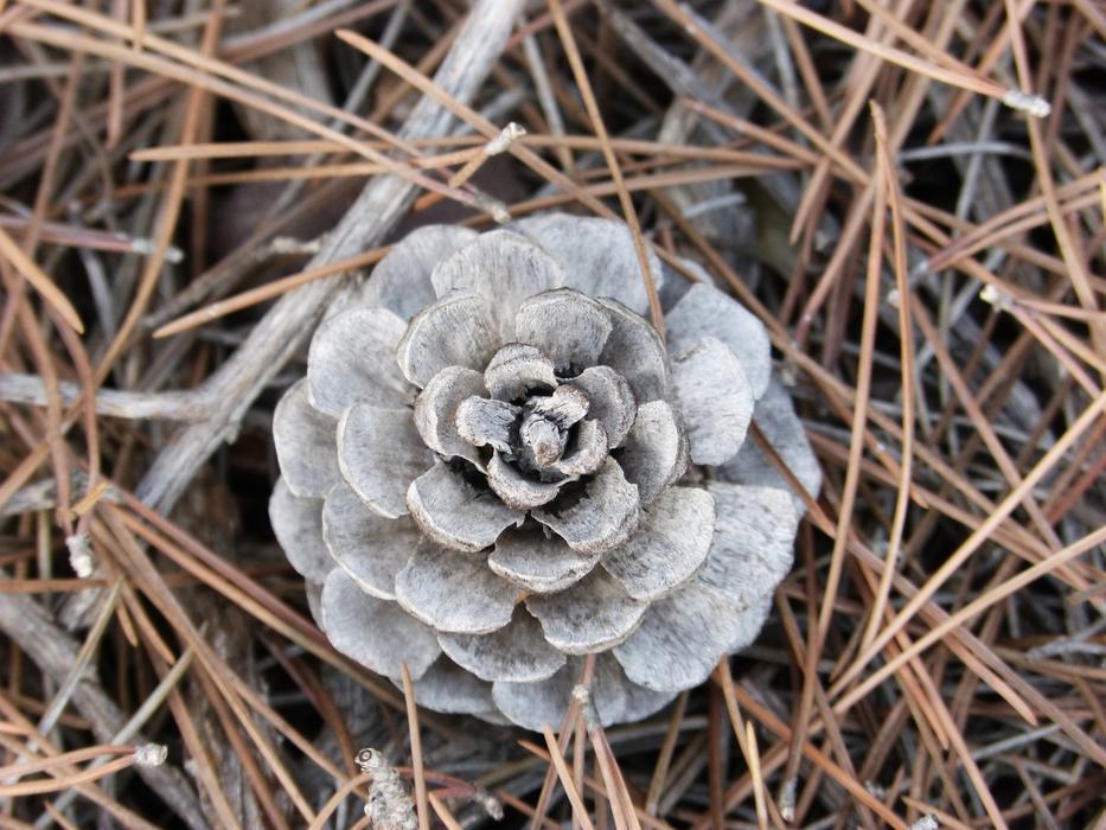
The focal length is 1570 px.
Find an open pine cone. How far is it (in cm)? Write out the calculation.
Location: (535, 476)
Edges: (279, 404), (791, 547)
Span in pixels = sqrt((791 - 279)^2 + (547 - 404)^2) = 532 px
Real span: about 5.8 cm
Depth = focal length * real span / span in pixels = 1570 * 5.8 / 532 = 17.1 cm
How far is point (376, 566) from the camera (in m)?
0.170
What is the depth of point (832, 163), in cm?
20.1
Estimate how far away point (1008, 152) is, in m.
0.206
